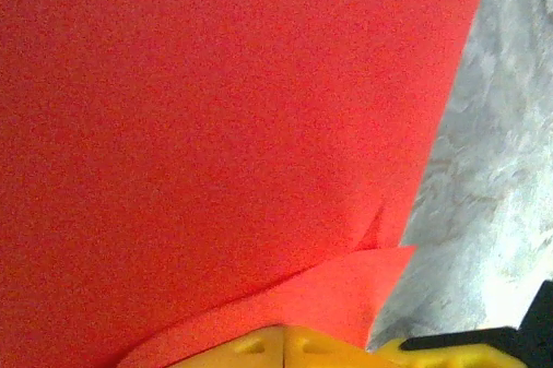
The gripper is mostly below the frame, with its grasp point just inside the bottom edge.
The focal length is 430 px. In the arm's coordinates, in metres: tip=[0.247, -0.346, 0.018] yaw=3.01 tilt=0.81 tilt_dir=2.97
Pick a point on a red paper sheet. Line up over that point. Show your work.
Red paper sheet: at (202, 107)
Where the gripper would land: (268, 340)
Offset right in the image ≈ -0.013 m
Offset up in the image ≈ 0.057 m
Image right, in the arm's axes = (cos(yaw), sin(yaw)) = (cos(3.01), sin(3.01)) = (-0.991, 0.131)
Image up, in the arm's axes = (-sin(yaw), cos(yaw)) = (-0.131, -0.991)
Move = offset right × image right + offset up × image up = -0.013 × (-0.991, 0.131) + 0.057 × (-0.131, -0.991) = (0.005, -0.058) m
Goal = tip + move = (0.247, -0.346) + (0.005, -0.058) = (0.252, -0.404) m
Length of the move = √(0.005² + (-0.058)²) = 0.058 m
Lined up to begin with (within 0.02 m)? 0.058 ≥ 0.02, so no
